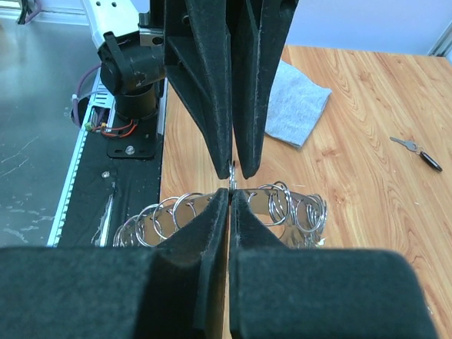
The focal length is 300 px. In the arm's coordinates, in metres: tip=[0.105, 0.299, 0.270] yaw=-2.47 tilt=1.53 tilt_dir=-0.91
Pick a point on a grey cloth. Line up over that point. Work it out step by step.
Grey cloth: pixel (296, 108)
Going straight down, the gripper lands at: (199, 307)
Gap right in the image ≈ 0.145 m
Gap up in the image ≈ 0.330 m
Image right, in the arm's axes = (cos(yaw), sin(yaw)) = (cos(-2.47), sin(-2.47)) = (-0.783, -0.622)
Image up, in the arm's axes = (-sin(yaw), cos(yaw)) = (0.622, -0.783)
Move = gap right × image right + gap up × image up = 0.145 × (-0.783, -0.622) + 0.330 × (0.622, -0.783) = (0.092, -0.349) m
Target = tip + move = (0.105, 0.299) + (0.092, -0.349) = (0.197, -0.050) m
Distance to move = √(0.092² + (-0.349)²) = 0.361 m
Lined up already (within 0.02 m)? 0.361 ≥ 0.02, so no
